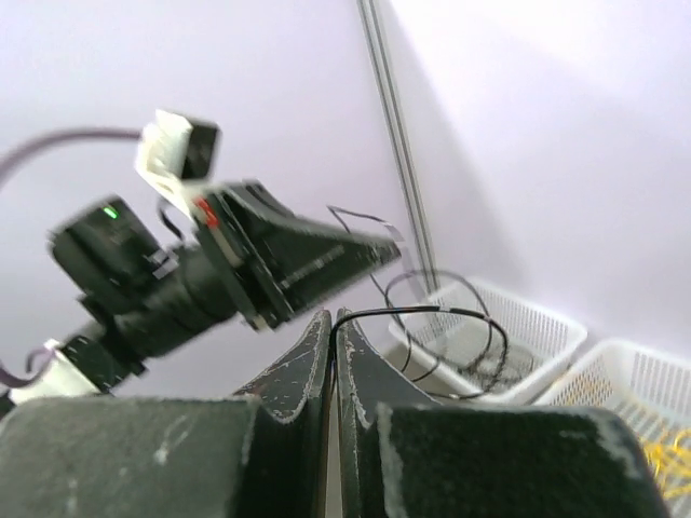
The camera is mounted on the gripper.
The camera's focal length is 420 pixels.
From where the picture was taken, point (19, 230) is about 665 mm away.
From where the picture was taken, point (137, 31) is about 688 mm away.
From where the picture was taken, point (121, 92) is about 696 mm away.
